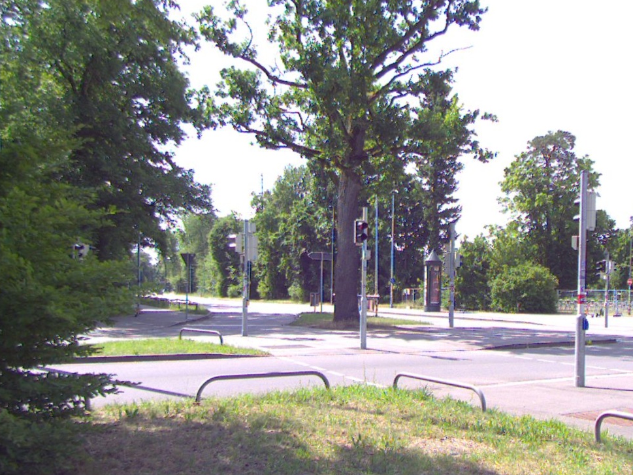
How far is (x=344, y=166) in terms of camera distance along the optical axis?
24415 mm

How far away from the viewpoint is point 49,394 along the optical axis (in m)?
4.10

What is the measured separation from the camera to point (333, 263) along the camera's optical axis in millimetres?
24564

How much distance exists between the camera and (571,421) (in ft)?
22.3

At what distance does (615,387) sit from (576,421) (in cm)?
326

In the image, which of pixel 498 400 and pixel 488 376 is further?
pixel 488 376

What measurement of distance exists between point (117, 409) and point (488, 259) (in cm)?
5321

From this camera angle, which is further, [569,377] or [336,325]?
[336,325]

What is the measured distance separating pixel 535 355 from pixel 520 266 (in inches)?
1683

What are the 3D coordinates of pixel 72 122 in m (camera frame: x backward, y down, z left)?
(-5.07, -0.82, 1.83)

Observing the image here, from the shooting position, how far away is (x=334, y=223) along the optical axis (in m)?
25.0

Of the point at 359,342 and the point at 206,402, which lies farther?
the point at 359,342

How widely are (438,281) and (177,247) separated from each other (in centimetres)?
3668

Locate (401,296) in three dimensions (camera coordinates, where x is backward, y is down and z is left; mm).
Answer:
(-71791, 6479, -9676)

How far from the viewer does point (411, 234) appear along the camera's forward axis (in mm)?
73381

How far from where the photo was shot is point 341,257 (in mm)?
24592

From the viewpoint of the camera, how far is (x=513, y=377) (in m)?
10.9

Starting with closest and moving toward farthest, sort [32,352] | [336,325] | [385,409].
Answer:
1. [32,352]
2. [385,409]
3. [336,325]

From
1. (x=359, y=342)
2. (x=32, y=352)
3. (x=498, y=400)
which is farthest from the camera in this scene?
(x=359, y=342)

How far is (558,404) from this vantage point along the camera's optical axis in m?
8.01

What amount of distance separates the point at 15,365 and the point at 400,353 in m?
11.1

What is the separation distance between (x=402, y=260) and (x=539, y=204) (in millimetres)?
18979

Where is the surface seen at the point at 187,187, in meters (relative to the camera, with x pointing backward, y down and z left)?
(-33.73, -2.40, 6.51)
